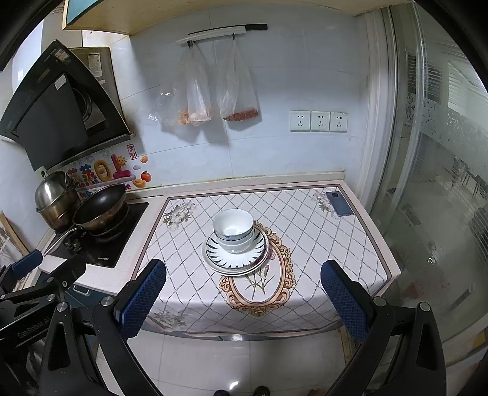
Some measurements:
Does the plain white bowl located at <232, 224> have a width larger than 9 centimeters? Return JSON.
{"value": true}

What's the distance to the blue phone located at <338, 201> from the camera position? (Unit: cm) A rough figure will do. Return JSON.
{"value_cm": 72}

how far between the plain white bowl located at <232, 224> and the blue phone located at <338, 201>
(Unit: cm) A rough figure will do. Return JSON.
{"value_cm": 46}

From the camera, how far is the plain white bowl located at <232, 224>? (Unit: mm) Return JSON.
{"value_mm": 572}

